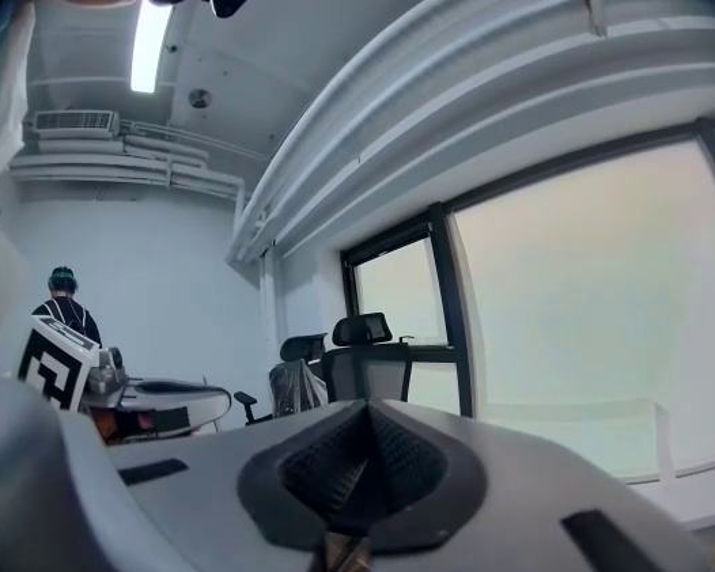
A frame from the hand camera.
Point x=476, y=252 has a depth from the camera of 1082 mm.
The Euclidean distance from point x=324, y=394 to point x=503, y=227 measures 1545 mm.
The photo places point x=424, y=343 at a depth of 1297 mm.
